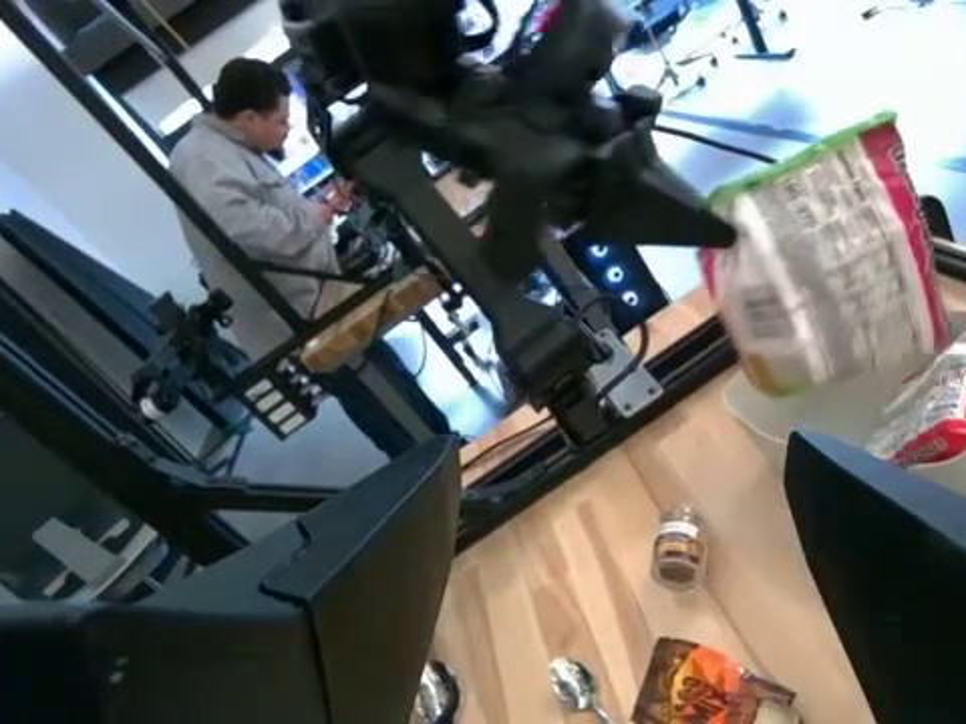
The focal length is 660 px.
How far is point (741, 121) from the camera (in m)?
3.829
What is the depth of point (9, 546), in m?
2.060
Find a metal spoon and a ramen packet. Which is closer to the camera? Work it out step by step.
Metal spoon: at (572, 680), depth ≈ 48.3 cm
Ramen packet: at (824, 280), depth ≈ 32.6 cm
Compare the depths: 32.6 < 48.3
Closer to the camera: ramen packet
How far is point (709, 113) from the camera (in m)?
4.252
